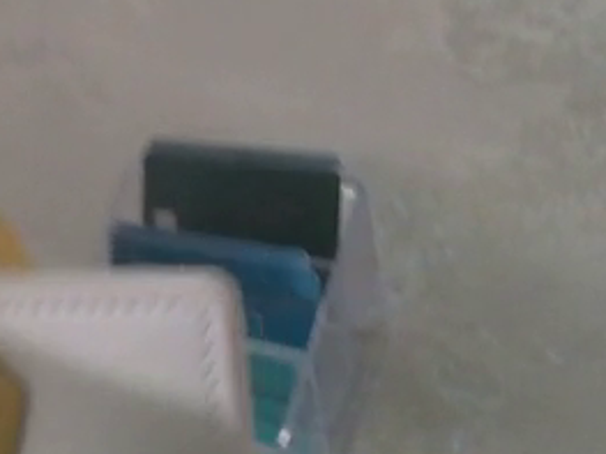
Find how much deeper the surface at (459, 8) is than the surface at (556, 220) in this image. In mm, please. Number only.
97
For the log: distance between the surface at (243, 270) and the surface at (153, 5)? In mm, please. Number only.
290
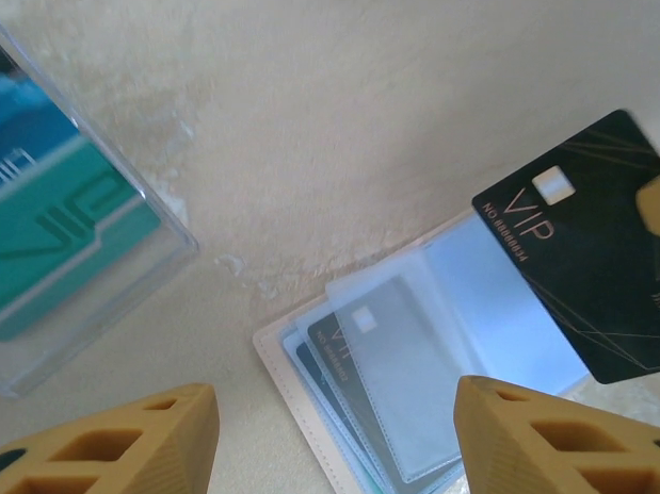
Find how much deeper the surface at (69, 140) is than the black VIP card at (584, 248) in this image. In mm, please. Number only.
24
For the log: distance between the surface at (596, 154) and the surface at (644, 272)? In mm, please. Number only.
41
